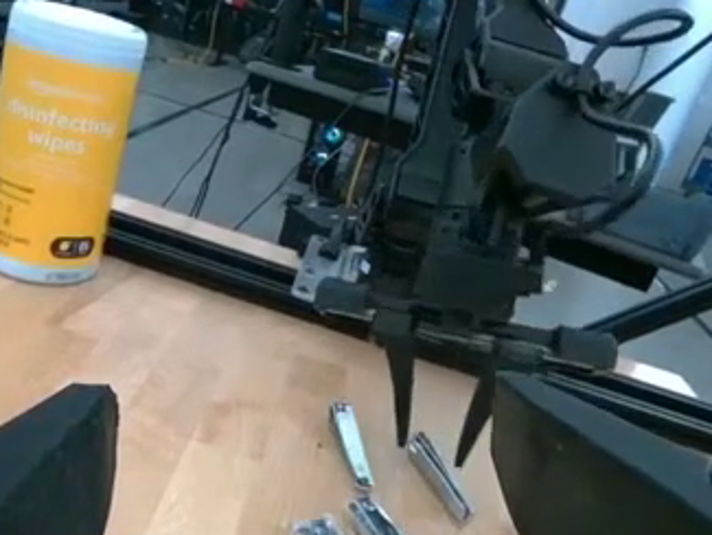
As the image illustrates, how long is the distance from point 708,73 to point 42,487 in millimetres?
6149

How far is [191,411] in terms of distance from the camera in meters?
0.467

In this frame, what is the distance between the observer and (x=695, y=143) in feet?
18.349

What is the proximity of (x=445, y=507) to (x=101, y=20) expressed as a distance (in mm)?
435

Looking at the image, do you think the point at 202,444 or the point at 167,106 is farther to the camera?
the point at 167,106

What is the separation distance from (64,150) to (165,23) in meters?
5.121

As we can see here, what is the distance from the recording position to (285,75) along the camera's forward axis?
48.29 inches

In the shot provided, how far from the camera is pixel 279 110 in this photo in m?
1.289

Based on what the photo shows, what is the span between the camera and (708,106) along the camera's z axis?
5549mm

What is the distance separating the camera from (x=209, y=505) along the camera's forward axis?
1.281ft

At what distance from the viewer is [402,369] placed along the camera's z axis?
0.452m

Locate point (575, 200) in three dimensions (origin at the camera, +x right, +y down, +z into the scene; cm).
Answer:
(10.9, -3.4, 38.6)

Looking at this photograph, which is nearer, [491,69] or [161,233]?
[491,69]

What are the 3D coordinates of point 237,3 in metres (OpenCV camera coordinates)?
(-0.869, -1.920, 5.098)

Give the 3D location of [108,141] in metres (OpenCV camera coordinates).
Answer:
(-0.196, -0.100, 0.539)

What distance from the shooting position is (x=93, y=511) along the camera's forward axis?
87 millimetres

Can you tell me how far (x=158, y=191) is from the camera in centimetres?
332.6

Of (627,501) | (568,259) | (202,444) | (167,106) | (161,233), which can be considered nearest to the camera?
(627,501)

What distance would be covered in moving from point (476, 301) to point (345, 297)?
0.082 metres

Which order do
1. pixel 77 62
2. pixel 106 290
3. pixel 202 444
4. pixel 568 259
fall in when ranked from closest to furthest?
1. pixel 202 444
2. pixel 77 62
3. pixel 106 290
4. pixel 568 259

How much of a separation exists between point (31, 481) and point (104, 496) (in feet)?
0.088

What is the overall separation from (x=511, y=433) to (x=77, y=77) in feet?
1.586

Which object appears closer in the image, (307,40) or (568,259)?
(568,259)
